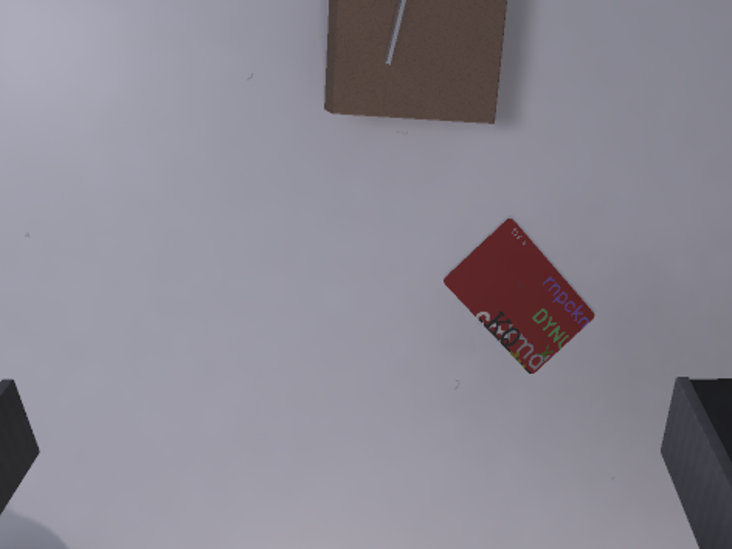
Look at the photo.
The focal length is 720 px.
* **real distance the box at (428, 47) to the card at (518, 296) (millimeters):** 160
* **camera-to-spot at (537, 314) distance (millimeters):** 426
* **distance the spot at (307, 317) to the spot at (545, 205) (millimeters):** 150
